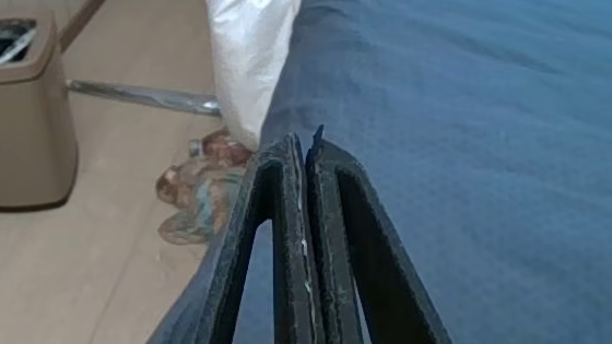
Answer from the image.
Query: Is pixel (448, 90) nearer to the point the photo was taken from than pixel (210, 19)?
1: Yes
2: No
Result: 1
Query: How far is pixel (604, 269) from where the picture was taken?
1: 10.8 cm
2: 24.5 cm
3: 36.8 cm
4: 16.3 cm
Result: 3
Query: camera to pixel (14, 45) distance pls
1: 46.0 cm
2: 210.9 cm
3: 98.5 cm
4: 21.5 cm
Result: 3
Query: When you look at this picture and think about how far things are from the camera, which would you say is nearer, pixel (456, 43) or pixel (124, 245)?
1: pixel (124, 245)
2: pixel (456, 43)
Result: 2
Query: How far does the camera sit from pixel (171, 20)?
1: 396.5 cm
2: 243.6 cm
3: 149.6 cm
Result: 3
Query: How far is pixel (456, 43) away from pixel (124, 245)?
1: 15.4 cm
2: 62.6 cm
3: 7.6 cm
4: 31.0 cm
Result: 2
